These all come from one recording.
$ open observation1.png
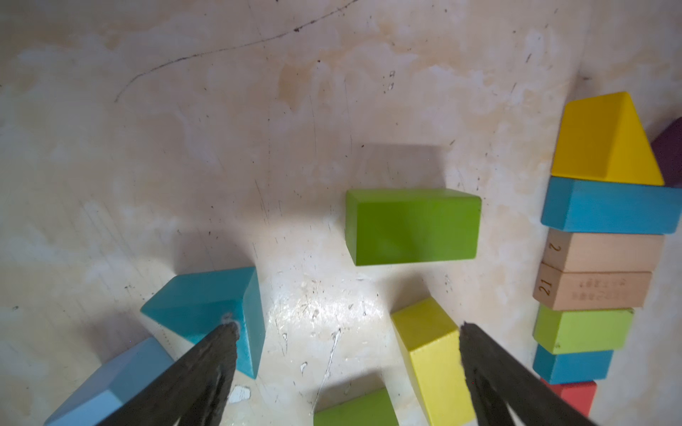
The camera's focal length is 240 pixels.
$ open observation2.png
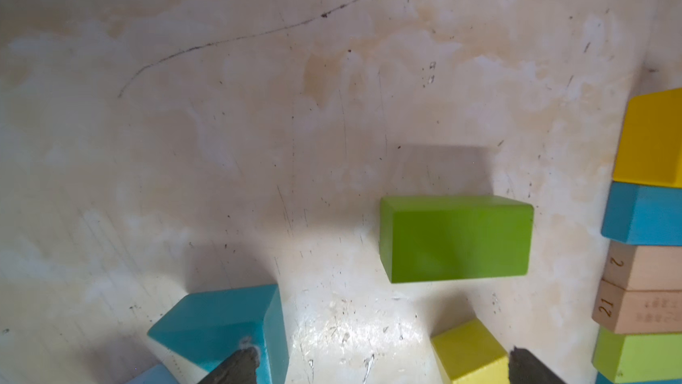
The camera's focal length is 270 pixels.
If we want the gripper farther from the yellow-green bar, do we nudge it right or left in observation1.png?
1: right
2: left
2

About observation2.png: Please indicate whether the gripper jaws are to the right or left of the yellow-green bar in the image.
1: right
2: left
2

